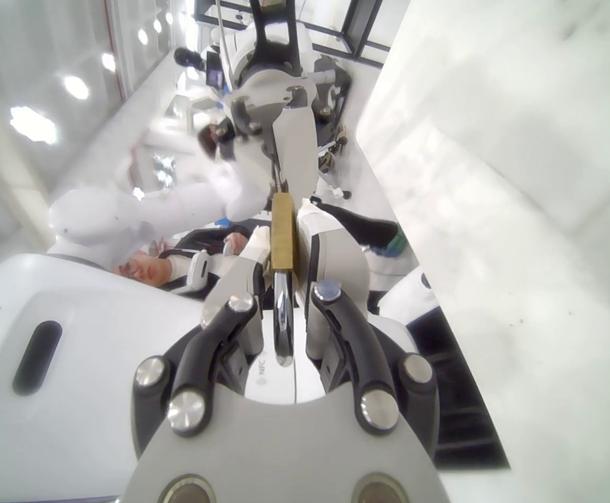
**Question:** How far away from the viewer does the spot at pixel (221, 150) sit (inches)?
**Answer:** 7.0 in

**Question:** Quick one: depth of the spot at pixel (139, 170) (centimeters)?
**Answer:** 407.6 cm

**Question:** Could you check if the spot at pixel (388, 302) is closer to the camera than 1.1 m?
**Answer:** yes

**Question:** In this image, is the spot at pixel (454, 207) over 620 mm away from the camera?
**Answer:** no

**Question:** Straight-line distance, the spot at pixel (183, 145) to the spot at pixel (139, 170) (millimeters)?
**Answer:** 846 mm

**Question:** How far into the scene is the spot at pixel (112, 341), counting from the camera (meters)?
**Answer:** 0.262 m

